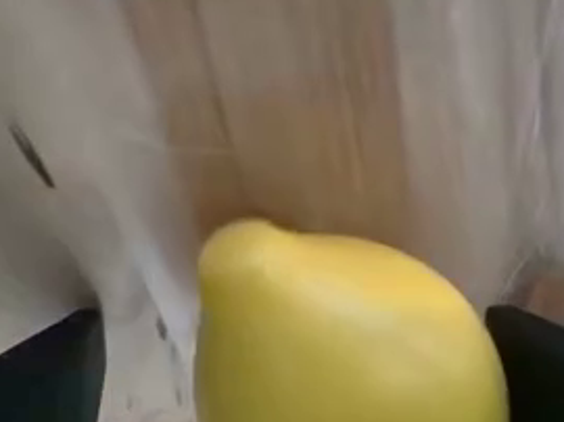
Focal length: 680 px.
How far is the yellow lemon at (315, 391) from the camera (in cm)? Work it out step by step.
Physical span: about 4.2 cm
Opposite edges: (197, 391), (506, 391)
Span in pixels = 506 - 197 = 309 px
Distance from the camera = focal length * physical span / span in pixels = 680 * 4.2 / 309 = 9.2 cm
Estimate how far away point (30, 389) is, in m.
0.077
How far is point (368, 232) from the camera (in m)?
0.108
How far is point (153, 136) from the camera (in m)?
0.088
